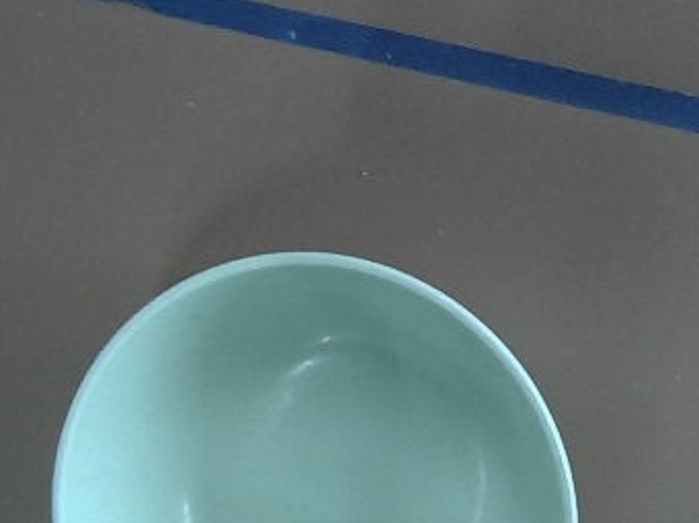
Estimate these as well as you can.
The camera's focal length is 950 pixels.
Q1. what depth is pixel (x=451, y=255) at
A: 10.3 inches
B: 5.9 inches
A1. A

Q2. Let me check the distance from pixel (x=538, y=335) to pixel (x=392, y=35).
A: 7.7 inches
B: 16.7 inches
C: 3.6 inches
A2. C

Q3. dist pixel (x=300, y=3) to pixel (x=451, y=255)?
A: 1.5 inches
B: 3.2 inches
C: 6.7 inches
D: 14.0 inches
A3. B

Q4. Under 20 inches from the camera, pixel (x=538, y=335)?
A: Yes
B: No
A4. A

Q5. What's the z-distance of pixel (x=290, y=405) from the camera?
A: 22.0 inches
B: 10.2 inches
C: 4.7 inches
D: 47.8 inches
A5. B

